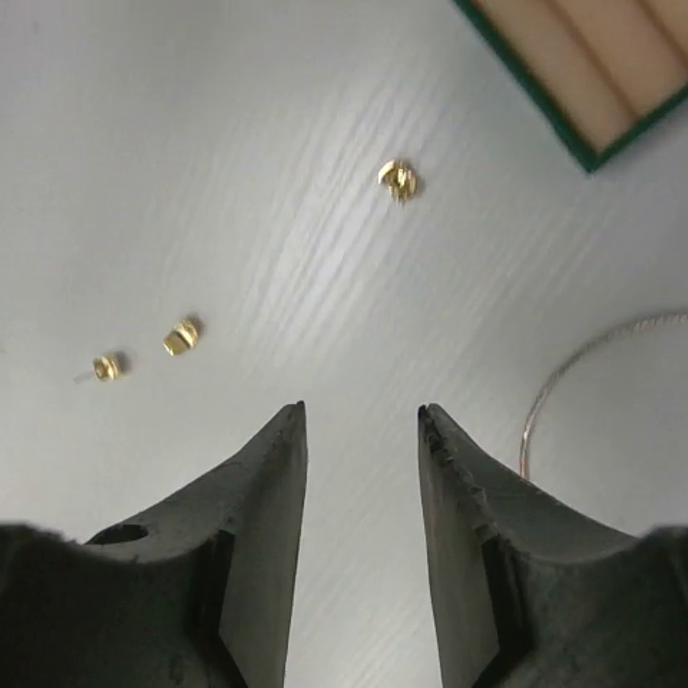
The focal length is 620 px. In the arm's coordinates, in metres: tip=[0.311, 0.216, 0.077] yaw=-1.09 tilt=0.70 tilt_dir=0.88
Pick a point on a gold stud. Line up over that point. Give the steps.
Gold stud: pixel (397, 175)
Where the gripper would land: (425, 346)
Gap right in the picture ~ -0.010 m
Gap up in the picture ~ 0.057 m
Picture right, in the arm's axes = (cos(yaw), sin(yaw)) = (cos(-1.09), sin(-1.09)) = (0.462, -0.887)
Picture up, in the arm's axes = (-sin(yaw), cos(yaw)) = (0.887, 0.462)
Move = gap right * picture right + gap up * picture up = -0.010 * (0.462, -0.887) + 0.057 * (0.887, 0.462) = (0.046, 0.035) m
Goal = tip + move = (0.311, 0.216) + (0.046, 0.035) = (0.357, 0.251) m
Distance to move = sqrt(0.046**2 + 0.035**2) = 0.058 m
Lined up to begin with (within 0.02 m)? 0.058 >= 0.02, so no
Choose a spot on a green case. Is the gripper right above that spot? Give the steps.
Green case: pixel (591, 158)
Where the gripper would land: (425, 346)
Gap right in the picture ~ 0.049 m
Gap up in the picture ~ 0.061 m
Picture right, in the arm's axes = (cos(yaw), sin(yaw)) = (cos(-1.09), sin(-1.09)) = (0.462, -0.887)
Picture up, in the arm's axes = (-sin(yaw), cos(yaw)) = (0.887, 0.462)
Move = gap right * picture right + gap up * picture up = 0.049 * (0.462, -0.887) + 0.061 * (0.887, 0.462) = (0.077, -0.015) m
Goal = tip + move = (0.311, 0.216) + (0.077, -0.015) = (0.388, 0.201) m
Distance to move = sqrt(0.077**2 + (-0.015)**2) = 0.078 m
Lined up (within 0.02 m)? 0.078 >= 0.02, so no
